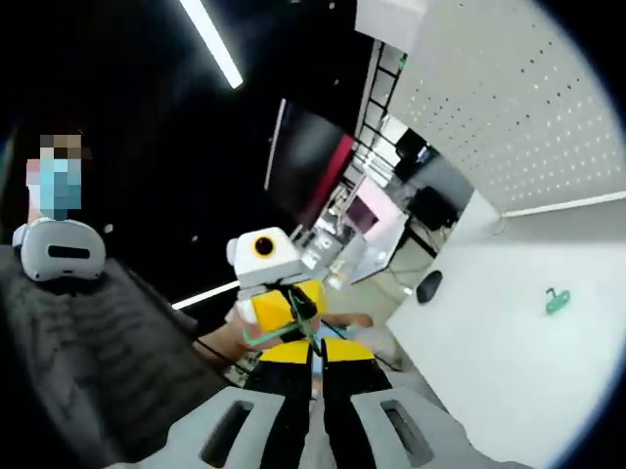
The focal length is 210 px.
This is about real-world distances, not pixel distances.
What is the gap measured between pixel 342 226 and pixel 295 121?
4368mm

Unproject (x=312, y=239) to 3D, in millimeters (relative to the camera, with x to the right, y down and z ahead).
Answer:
(-129, -61, 6054)

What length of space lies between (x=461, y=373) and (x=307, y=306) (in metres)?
0.295

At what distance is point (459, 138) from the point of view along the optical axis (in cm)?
28.8

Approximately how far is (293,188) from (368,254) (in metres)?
0.467

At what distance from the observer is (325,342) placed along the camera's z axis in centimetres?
10.3

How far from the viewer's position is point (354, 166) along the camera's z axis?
6155mm

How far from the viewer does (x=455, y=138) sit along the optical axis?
11.68 inches

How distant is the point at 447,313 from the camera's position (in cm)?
35.5

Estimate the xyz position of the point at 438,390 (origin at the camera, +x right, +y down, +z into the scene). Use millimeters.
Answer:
(194, 237, 224)

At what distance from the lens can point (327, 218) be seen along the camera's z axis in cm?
568.7

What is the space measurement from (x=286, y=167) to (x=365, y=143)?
5.280 meters

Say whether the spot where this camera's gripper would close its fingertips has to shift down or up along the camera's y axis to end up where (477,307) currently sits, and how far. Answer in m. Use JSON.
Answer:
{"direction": "down", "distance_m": 0.064}

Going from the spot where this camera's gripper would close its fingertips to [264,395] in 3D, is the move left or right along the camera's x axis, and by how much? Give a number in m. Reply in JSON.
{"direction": "left", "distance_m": 0.029}

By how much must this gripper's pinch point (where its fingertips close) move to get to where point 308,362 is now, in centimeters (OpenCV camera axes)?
(-1.5, -0.2, -4.6)

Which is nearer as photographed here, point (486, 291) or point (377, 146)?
point (486, 291)

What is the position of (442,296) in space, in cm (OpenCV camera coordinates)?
(29.6, 12.9, 41.2)

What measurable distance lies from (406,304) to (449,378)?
328 millimetres

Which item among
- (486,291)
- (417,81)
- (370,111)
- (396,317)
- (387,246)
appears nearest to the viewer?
(417,81)

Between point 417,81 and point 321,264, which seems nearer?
point 417,81

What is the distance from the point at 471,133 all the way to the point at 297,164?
27.23 inches

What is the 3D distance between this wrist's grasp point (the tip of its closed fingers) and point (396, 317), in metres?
0.501

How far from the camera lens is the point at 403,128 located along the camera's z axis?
3.931 m

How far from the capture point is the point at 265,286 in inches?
8.80

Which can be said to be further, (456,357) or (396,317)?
(396,317)

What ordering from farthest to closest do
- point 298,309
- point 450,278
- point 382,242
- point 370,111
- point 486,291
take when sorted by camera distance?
point 370,111
point 382,242
point 450,278
point 486,291
point 298,309

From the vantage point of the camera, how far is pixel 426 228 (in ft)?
8.989
